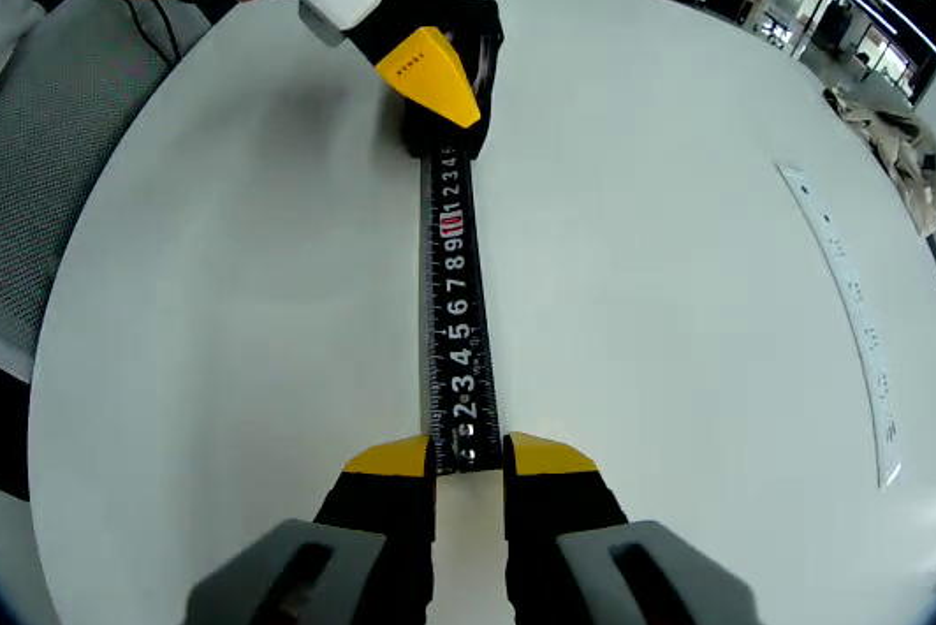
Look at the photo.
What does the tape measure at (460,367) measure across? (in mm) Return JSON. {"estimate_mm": 21}
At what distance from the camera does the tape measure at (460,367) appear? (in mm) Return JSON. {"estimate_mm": 125}
